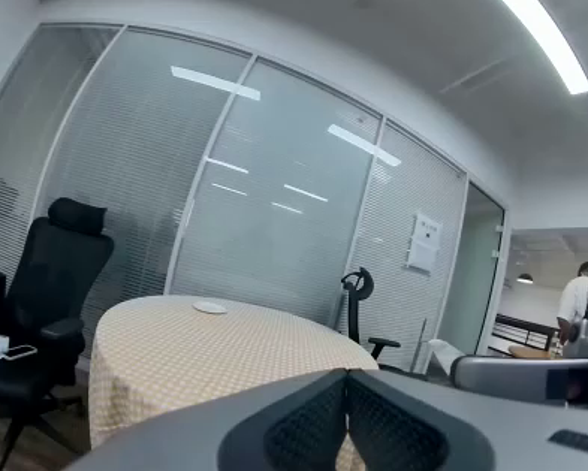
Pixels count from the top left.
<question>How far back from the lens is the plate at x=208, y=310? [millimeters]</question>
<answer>Approx. 931 millimeters.</answer>
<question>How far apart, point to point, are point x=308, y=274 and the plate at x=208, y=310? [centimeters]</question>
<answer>Approx. 70.3 centimeters.</answer>
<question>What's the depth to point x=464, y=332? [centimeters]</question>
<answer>Approx. 186.9 centimeters.</answer>
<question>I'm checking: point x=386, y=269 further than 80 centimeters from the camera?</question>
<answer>Yes.</answer>
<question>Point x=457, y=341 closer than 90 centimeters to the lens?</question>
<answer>No.</answer>
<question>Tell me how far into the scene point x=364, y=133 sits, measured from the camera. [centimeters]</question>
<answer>Approx. 159.1 centimeters.</answer>
